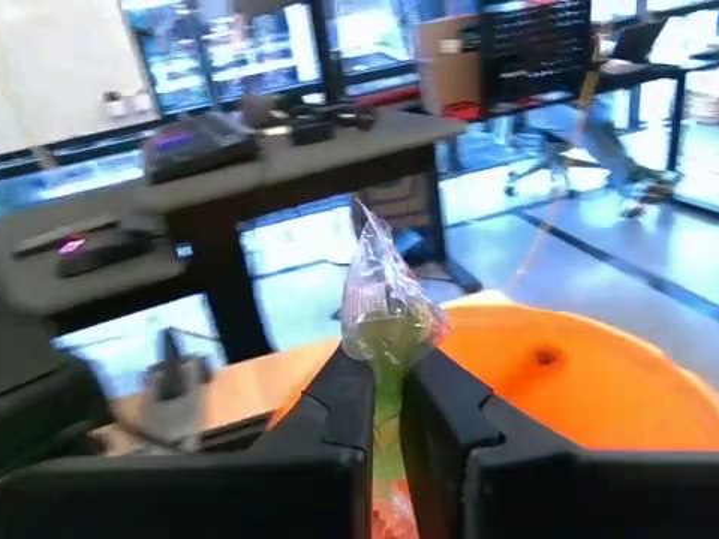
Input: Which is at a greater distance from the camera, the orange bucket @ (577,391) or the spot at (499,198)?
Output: The spot at (499,198) is deeper.
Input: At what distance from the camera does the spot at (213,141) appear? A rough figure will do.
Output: Its depth is about 68 cm.
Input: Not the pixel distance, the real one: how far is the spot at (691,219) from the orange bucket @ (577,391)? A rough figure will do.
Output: Around 279 cm.
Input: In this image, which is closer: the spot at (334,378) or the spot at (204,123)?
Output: That would be the spot at (334,378).
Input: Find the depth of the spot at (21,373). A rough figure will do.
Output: It's about 27 cm away.
